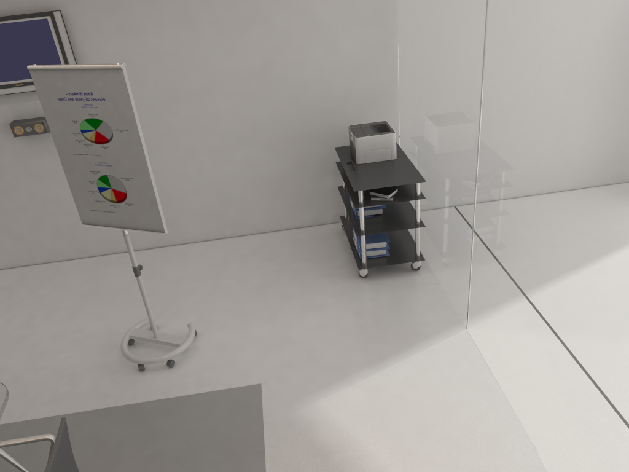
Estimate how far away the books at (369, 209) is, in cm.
475.9
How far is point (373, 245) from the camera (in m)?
4.75
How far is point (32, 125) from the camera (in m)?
4.60
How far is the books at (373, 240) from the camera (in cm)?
475.2
